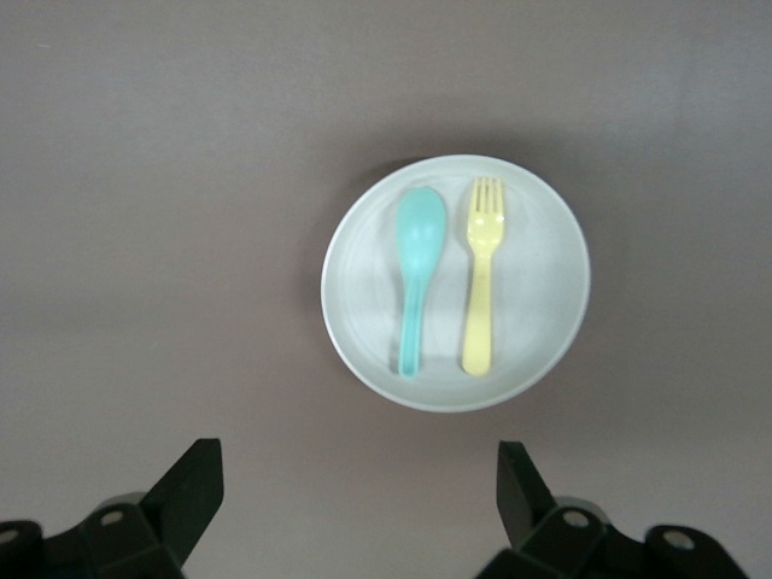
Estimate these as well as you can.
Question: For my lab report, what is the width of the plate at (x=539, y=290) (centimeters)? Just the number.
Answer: 19.9

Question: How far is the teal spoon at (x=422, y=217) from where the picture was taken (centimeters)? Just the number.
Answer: 32.8

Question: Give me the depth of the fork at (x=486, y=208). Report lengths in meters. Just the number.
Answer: 0.336

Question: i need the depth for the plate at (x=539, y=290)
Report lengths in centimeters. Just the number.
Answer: 36.7

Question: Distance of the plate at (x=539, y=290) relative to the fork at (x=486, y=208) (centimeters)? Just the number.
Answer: 8.2

